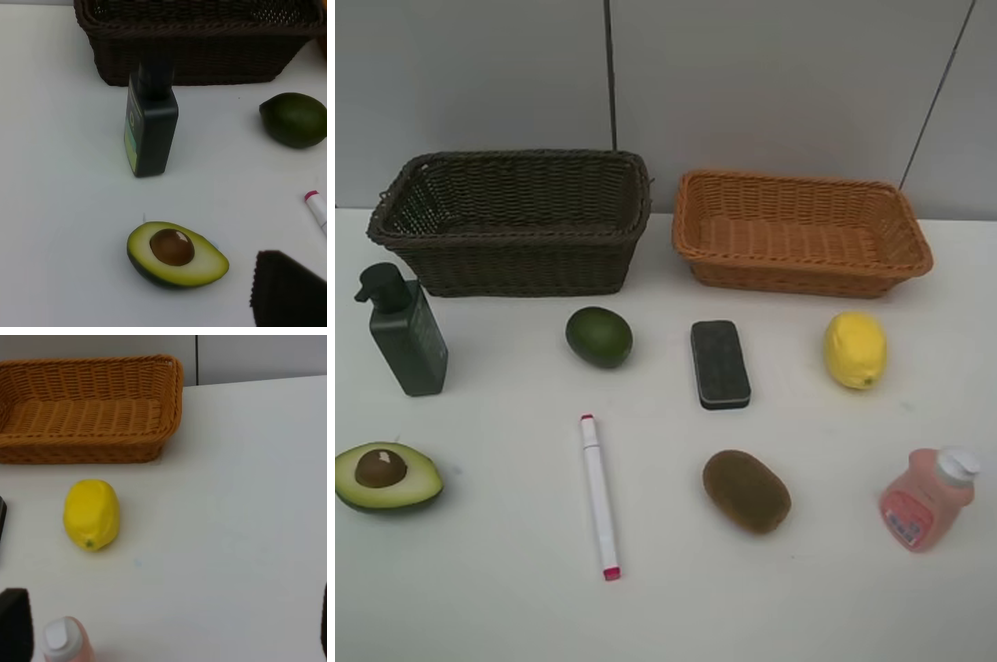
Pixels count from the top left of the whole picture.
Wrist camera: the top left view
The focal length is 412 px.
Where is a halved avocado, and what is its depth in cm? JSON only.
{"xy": [177, 253], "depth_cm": 35.7}
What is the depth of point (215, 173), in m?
0.47
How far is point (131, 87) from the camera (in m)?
0.39
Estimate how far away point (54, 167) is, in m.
0.46
